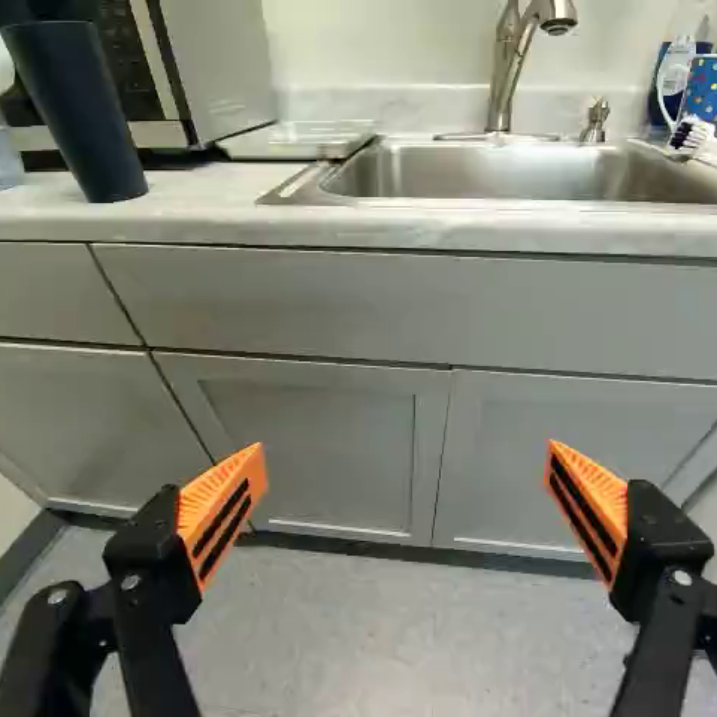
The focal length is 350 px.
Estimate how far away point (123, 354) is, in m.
0.464
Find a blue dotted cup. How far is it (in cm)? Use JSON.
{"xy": [711, 87], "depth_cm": 54.8}
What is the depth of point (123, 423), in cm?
53.5
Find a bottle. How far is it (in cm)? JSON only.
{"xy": [675, 67], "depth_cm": 59.7}
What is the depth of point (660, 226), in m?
0.322
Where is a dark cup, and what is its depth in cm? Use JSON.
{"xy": [79, 111], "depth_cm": 33.3}
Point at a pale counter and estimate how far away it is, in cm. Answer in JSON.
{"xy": [196, 218], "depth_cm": 36.1}
